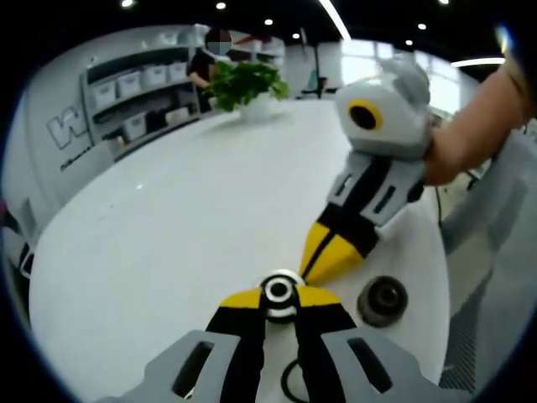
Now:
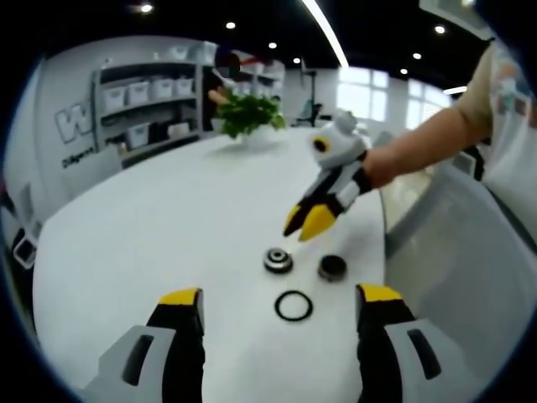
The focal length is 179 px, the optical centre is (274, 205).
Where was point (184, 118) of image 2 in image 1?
[182, 104]
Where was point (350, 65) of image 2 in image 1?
[352, 37]
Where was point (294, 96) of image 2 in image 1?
[297, 72]
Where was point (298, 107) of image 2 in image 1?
[302, 81]
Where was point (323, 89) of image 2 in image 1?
[327, 62]
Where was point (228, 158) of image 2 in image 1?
[224, 134]
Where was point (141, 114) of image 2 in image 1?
[136, 105]
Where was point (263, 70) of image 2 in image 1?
[261, 48]
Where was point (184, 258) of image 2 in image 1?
[146, 282]
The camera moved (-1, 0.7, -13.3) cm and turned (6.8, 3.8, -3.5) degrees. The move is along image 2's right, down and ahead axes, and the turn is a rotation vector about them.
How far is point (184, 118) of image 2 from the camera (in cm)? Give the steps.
In image 1: (182, 104)
Lens distortion: too large to triangulate
Depth ≈ 235.7 cm
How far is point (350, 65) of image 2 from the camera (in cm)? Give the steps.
In image 1: (352, 37)
Lens distortion: too large to triangulate
Depth ≈ 345.1 cm
